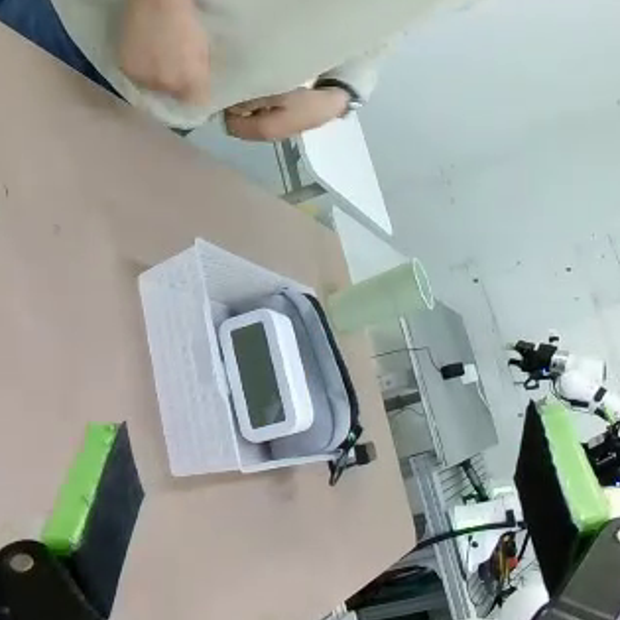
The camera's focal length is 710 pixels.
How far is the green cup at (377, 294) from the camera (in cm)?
113.3
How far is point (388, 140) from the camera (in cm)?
394.2
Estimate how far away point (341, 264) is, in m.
1.288
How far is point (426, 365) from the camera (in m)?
2.230
